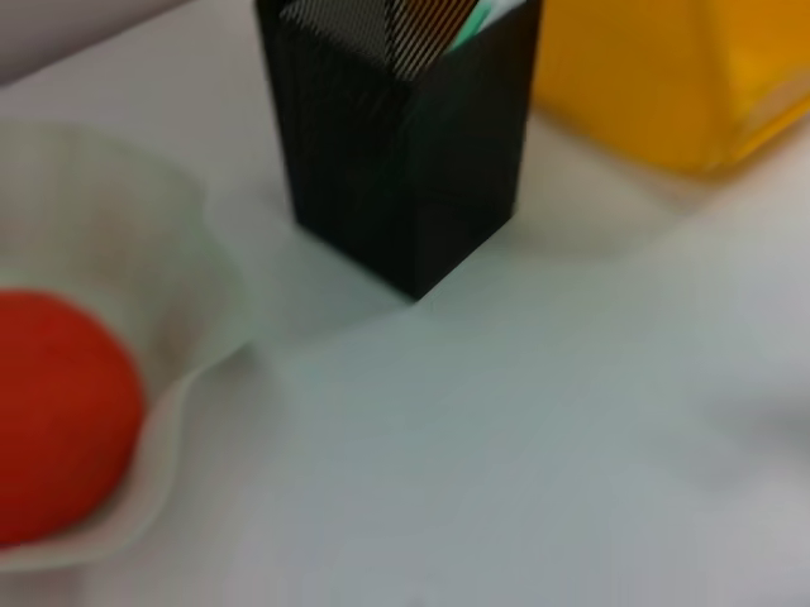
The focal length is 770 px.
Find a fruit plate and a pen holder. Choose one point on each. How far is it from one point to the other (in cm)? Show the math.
Fruit plate: pixel (179, 329), depth ≈ 28.0 cm
Pen holder: pixel (399, 133), depth ≈ 25.0 cm
Offset in the image plane ≈ 10.2 cm
Depth offset = 28.0 − 25.0 = 3.0 cm
Total distance = √(offset in the image plane² + depth offset²) = √(10.2² + 3.0²) = 10.6 cm
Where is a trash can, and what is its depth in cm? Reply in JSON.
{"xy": [671, 70], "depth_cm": 31.4}
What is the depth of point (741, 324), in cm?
30.6
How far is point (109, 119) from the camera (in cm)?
39.2
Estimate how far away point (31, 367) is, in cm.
23.2
